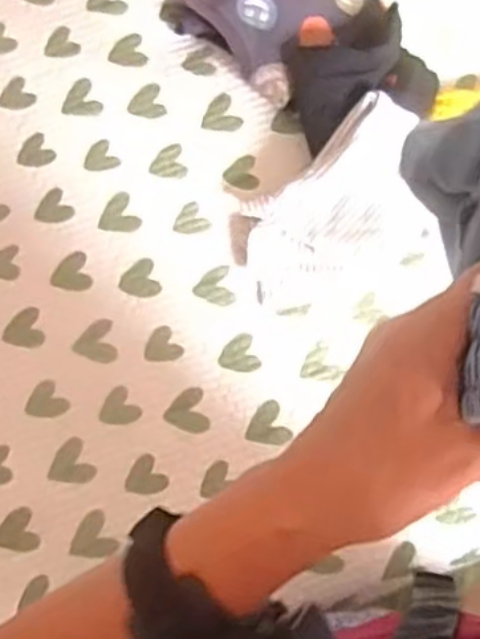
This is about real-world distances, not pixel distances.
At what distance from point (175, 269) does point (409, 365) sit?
2.308 ft

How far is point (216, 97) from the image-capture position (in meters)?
1.049

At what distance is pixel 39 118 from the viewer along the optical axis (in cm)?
106.6

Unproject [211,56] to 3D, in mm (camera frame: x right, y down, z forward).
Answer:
(-33, -329, 1064)

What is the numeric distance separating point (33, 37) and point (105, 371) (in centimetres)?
44.5

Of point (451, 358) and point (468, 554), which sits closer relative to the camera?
point (451, 358)

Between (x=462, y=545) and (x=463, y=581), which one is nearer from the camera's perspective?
(x=462, y=545)

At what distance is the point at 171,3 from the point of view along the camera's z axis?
1.070 m

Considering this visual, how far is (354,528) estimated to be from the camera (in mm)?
315

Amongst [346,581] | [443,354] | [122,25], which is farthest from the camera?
[122,25]

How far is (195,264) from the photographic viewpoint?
3.286ft

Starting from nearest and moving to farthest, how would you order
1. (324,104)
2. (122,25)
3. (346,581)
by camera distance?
(346,581), (324,104), (122,25)

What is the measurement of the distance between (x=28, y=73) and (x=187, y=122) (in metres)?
0.213

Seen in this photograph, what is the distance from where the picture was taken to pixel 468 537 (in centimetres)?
90.9

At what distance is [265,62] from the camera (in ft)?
3.283

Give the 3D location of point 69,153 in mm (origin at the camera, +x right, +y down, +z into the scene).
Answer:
(-206, -202, 1052)

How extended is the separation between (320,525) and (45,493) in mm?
682

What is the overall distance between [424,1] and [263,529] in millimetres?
926

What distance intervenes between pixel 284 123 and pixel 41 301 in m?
0.364

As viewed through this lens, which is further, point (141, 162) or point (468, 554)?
point (141, 162)

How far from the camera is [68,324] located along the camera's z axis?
100.2cm

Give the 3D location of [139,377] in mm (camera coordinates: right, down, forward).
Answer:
(-113, 68, 971)

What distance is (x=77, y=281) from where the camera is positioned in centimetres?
101.5
